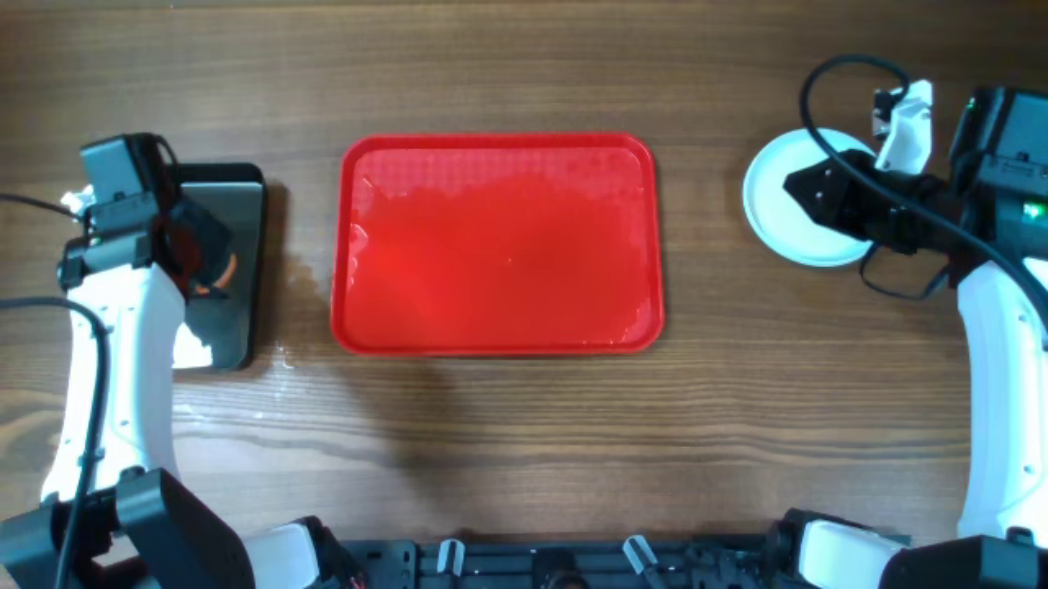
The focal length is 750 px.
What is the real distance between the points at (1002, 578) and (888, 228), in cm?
30.7
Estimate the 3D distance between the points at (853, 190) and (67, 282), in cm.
60.8
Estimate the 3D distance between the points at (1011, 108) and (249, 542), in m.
0.632
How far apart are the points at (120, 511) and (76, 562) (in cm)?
7.6
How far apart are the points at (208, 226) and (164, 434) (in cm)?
31.3
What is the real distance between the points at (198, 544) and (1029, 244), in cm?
53.1
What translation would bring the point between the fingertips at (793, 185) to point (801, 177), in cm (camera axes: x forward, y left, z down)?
-2.3, 0.1, -0.4
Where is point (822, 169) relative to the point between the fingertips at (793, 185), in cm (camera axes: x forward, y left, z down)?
-5.1, -0.8, -0.7
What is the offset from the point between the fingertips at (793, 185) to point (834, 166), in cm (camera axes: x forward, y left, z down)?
-6.7, -1.2, -0.8
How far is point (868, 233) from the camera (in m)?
0.636
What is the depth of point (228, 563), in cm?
45.3
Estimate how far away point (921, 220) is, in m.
0.581
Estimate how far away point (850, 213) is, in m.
0.629
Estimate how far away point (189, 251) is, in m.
0.591
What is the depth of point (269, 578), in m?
0.577
